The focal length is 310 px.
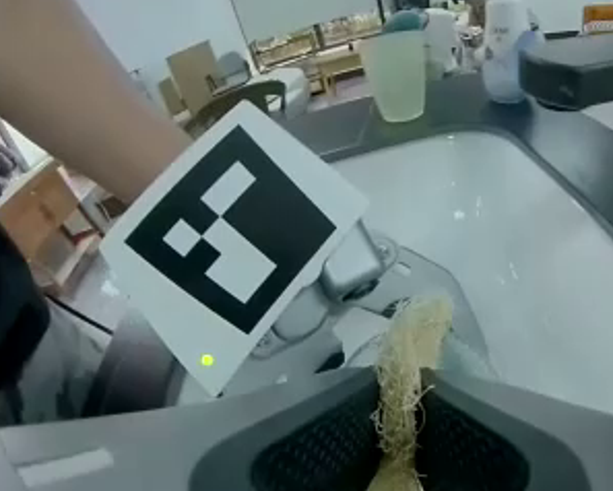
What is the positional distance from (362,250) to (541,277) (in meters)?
0.137

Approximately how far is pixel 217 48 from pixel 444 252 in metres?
4.359

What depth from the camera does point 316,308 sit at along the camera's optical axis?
0.130 m

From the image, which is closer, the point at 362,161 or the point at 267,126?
the point at 267,126

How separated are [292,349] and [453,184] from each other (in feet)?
0.700

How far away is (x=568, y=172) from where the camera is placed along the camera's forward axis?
188mm

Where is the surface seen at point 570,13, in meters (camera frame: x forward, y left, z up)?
(2.281, -3.053, 2.927)

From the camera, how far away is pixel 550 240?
176 mm

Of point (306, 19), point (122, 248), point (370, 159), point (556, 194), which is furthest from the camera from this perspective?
point (306, 19)

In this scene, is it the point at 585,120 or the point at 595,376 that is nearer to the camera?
the point at 595,376

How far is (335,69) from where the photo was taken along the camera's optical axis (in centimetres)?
290.9

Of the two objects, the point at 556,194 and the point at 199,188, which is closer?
the point at 199,188

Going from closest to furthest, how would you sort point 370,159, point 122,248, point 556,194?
point 122,248 < point 556,194 < point 370,159

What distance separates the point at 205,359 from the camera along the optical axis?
0.346 ft

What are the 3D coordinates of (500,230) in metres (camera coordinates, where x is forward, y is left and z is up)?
(0.206, -0.146, 0.010)

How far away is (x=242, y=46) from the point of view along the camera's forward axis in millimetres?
3554

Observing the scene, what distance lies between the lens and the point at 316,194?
0.112m

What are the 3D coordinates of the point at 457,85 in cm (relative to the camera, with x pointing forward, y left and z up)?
(37.7, -20.7, 23.4)

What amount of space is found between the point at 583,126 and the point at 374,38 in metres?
0.253

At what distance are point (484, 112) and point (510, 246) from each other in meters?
0.206

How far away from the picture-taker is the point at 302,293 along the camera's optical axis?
129 mm

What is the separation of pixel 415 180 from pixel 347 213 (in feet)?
0.651

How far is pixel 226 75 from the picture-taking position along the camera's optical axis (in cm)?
357.8
